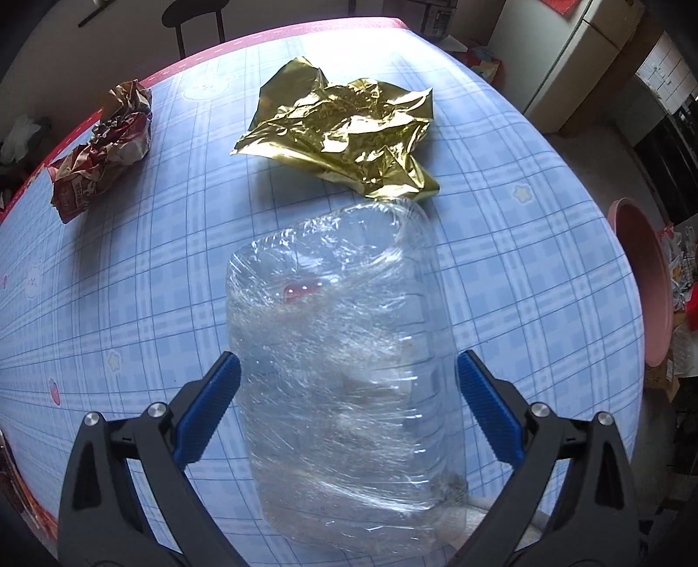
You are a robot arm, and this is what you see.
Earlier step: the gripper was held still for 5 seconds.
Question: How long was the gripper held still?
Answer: The gripper was held still for 5 seconds.

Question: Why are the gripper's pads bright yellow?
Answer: They aren't yellow; they're blue.

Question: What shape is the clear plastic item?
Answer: It is roughly rectangular with rounded corners.

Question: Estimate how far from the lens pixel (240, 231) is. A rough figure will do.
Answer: I'd estimate 15 cm.

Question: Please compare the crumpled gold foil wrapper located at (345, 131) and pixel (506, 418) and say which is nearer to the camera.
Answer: The nearer one is pixel (506, 418).

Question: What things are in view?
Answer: Gold foil, red wrapper, clear plastic container, tablecloth, gripper jaws, chair

